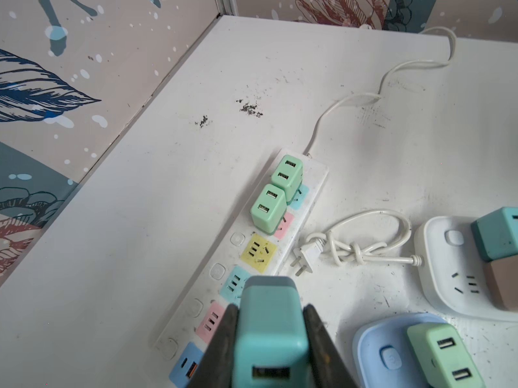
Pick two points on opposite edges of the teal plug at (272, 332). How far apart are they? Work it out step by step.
Actual size ≈ 2.3 cm
Edges: (236, 331), (306, 333)
Size in the image = √((306 - 236)² + (333 - 331)²) = 70 px
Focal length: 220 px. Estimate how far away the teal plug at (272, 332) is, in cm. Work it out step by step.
Distance from the camera = focal length × actual size / size in the image = 220 × 2.3 / 70 = 7.2 cm
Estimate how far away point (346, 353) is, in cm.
23.2
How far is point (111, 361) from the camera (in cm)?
25.7
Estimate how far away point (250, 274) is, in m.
0.250
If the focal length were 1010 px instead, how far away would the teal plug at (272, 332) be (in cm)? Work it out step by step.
Distance from the camera = focal length × actual size / size in the image = 1010 × 2.3 / 70 = 33.2 cm
